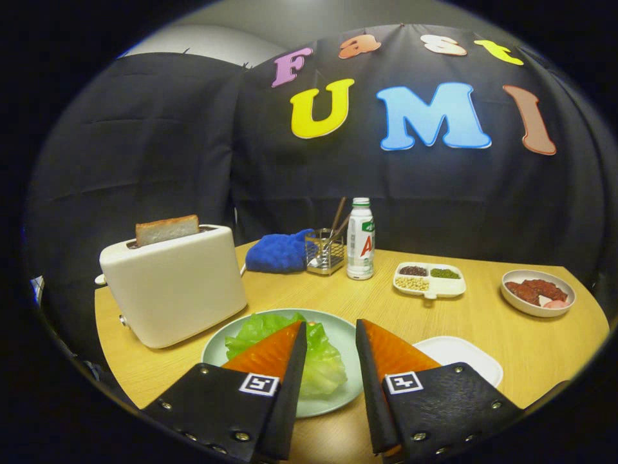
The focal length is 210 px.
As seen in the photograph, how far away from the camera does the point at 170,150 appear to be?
82.7cm

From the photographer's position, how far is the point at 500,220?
0.427 meters

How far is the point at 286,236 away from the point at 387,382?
54.5 centimetres

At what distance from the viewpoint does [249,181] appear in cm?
101.5

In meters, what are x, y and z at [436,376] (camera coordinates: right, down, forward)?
(0.048, 0.066, 0.052)

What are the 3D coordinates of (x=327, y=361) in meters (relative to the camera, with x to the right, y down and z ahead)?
(0.013, 0.133, 0.154)

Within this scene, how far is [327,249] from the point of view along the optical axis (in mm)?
503

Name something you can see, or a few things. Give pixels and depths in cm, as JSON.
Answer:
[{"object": "white toaster", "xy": [179, 290], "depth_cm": 23.5}, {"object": "blue oven mitt", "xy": [279, 252], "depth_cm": 51.3}, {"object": "empty white tray", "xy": [468, 357], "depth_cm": 15.8}, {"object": "pale green plate", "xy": [210, 352], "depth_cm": 18.9}, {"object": "white bottle", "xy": [360, 238], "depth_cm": 43.9}]

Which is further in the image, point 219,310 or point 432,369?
point 219,310

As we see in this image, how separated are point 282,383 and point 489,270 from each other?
58.6 centimetres

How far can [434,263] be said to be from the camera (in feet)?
1.652

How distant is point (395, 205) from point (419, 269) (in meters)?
0.266

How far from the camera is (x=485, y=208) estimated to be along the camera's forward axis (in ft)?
1.479

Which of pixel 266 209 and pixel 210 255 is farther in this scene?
pixel 266 209

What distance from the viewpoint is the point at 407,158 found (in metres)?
0.567

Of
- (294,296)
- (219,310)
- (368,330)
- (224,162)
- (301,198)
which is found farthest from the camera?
(224,162)

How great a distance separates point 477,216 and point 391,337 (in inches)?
23.05

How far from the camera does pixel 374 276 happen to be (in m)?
0.471
